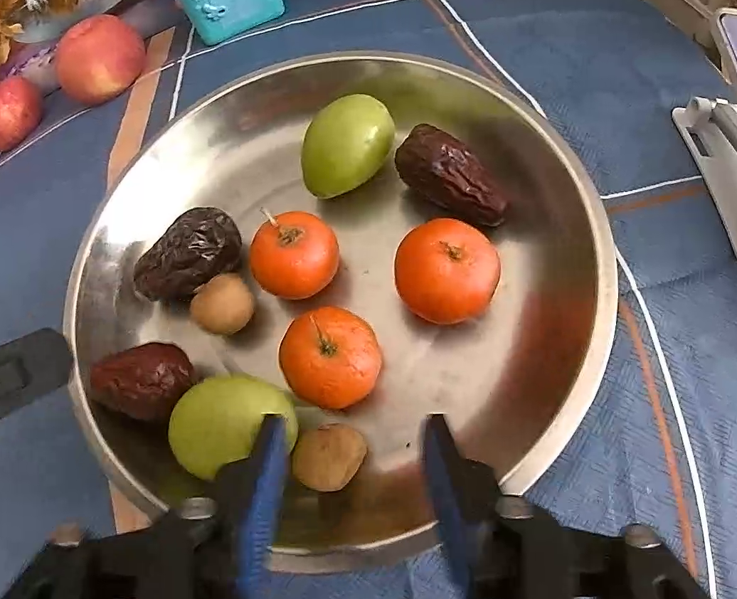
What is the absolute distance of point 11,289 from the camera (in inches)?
8.50

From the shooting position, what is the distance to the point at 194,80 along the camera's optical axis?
25.4cm

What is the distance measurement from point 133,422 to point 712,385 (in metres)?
0.240

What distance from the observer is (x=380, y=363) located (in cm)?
15.0

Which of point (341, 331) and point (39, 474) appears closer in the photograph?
point (341, 331)

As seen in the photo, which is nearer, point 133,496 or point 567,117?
point 133,496

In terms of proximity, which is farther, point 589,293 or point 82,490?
point 82,490

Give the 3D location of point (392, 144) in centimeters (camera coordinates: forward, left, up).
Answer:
(20.3, -1.2, 7.6)

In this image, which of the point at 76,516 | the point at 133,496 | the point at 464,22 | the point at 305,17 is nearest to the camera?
the point at 133,496

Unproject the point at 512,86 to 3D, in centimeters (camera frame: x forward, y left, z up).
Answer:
(21.2, -8.0, 11.8)

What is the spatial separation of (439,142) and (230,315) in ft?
0.353

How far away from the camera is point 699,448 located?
0.129 meters

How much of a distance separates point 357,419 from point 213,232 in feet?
0.311

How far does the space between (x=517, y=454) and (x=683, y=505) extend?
84 mm

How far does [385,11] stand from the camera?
0.260m

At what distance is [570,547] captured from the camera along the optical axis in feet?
0.206

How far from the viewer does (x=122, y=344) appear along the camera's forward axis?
0.173 m

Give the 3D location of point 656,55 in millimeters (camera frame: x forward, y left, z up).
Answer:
(215, -198, 167)

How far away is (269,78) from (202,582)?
0.218 m

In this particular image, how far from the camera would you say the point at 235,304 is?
0.164m

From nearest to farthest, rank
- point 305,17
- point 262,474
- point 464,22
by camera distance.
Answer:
1. point 262,474
2. point 464,22
3. point 305,17

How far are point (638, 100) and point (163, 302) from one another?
11.00 inches

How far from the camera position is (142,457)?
141mm
